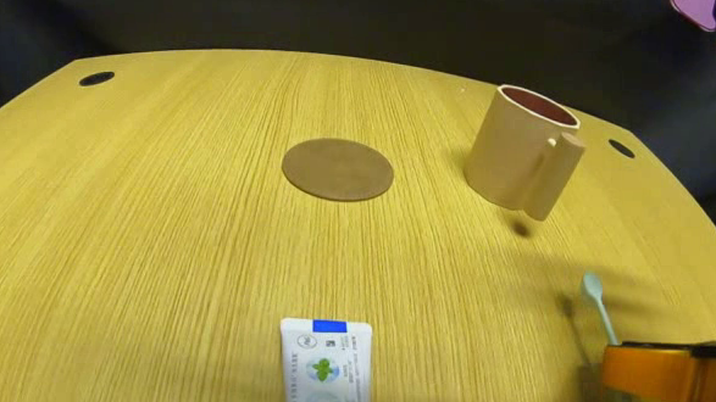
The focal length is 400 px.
- which farther the point at (x=478, y=296) or the point at (x=426, y=23): the point at (x=426, y=23)
- true distance the point at (x=478, y=296) to the point at (x=649, y=255): 237 mm
- d(the point at (x=261, y=251), the point at (x=487, y=83)): 518 mm
- the point at (x=487, y=83) camera depth: 581 mm
